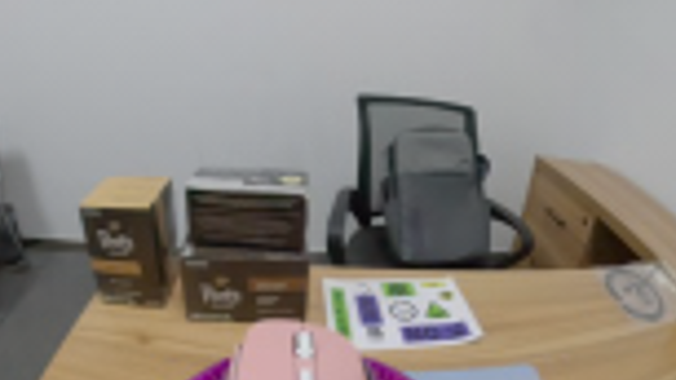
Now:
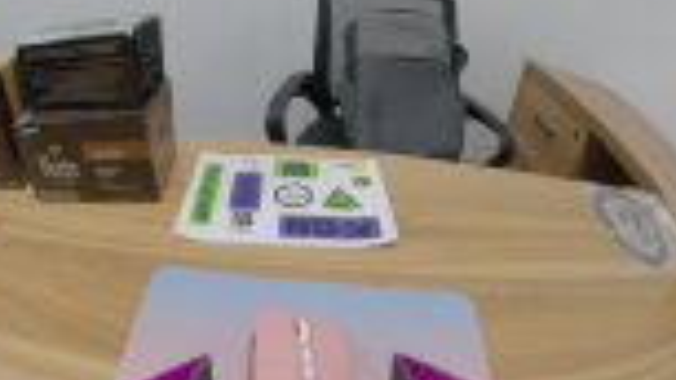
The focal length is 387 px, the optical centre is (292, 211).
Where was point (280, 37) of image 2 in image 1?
[315, 149]
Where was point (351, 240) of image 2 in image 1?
[451, 340]
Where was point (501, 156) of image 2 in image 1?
[523, 251]
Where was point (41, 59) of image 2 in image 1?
[215, 204]
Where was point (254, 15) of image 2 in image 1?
[290, 128]
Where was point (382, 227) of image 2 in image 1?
[469, 328]
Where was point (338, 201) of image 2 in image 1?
[434, 312]
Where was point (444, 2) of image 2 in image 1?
[464, 113]
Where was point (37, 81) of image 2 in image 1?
[206, 222]
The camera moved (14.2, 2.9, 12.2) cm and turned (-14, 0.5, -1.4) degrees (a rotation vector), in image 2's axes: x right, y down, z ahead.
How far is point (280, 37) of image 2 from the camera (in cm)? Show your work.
Same point in image 1: (315, 149)
Lens distortion: too large to triangulate
Estimated depth ~ 141.4 cm
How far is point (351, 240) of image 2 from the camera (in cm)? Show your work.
Same point in image 1: (451, 340)
Lens distortion: too large to triangulate
Estimated depth ~ 34.2 cm
